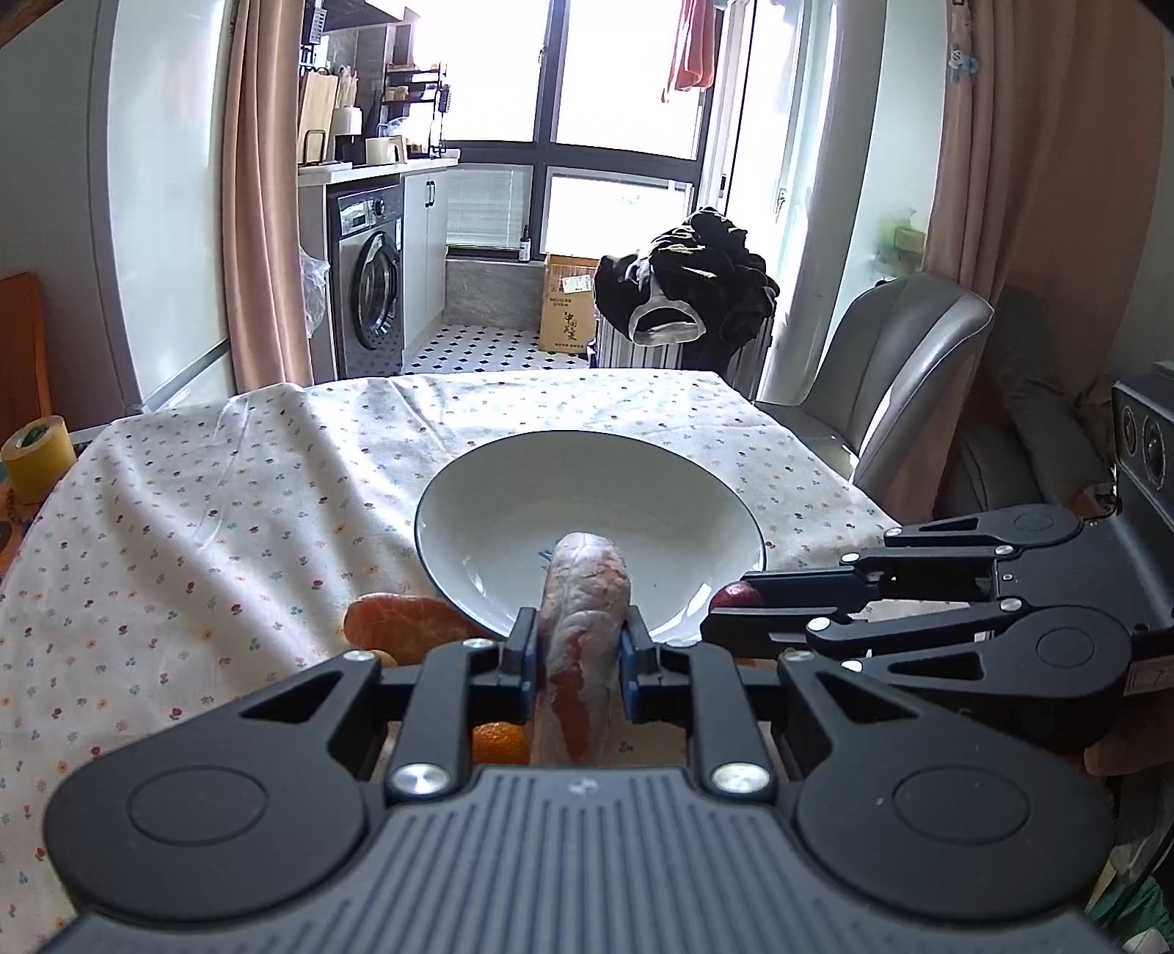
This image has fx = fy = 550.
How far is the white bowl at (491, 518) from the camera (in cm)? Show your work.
Actual size ≈ 20.5 cm
Edge pixels: (415, 527), (763, 543)
Size in pixels = sqrt((763 - 415)^2 + (543 - 527)^2) = 348 px
Distance = focal length * actual size / size in pixels = 550 * 20.5 / 348 = 32.4 cm
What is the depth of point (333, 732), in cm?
6.5
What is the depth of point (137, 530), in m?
0.294
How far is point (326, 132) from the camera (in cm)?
131.8
